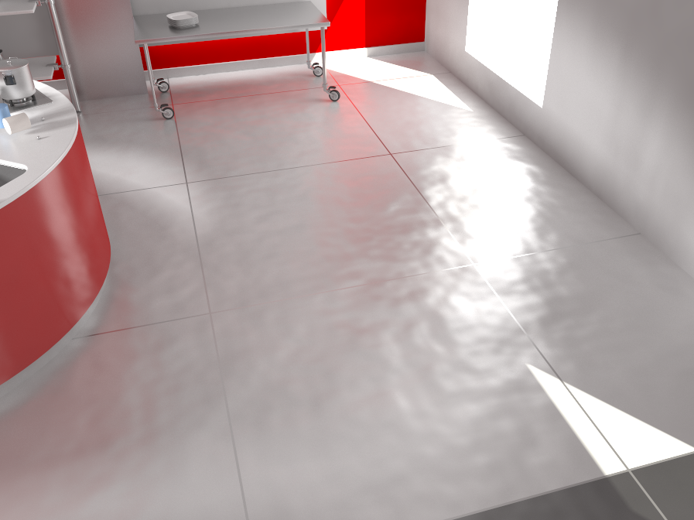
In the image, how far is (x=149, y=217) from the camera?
4.43m

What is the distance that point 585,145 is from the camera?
4566 mm

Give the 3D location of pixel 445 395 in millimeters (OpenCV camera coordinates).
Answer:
(444, 610, 3095)

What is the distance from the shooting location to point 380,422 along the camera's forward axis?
2.97 metres

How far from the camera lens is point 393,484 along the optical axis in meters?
2.71

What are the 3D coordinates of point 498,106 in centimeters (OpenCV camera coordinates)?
(126, -128, 569)

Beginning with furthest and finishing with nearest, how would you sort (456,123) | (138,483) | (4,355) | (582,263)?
1. (456,123)
2. (582,263)
3. (4,355)
4. (138,483)

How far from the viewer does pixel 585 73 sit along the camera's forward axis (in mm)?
4427

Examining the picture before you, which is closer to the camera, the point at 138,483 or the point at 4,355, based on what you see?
the point at 138,483

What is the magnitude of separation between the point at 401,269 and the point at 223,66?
365 cm

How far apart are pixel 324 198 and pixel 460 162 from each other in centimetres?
109

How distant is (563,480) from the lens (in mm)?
2704

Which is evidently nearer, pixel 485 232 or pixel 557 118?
pixel 485 232

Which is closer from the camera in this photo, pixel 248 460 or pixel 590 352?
pixel 248 460

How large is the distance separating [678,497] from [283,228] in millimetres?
2608

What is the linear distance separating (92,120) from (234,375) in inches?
135

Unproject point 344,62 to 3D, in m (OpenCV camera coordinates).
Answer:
(-0.02, -1.97, 6.83)

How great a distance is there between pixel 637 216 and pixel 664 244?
0.27 metres

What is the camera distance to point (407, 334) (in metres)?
3.44

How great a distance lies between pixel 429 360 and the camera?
10.8 ft

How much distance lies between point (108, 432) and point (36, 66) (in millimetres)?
3859

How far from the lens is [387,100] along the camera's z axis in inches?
236

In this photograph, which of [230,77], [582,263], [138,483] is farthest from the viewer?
[230,77]
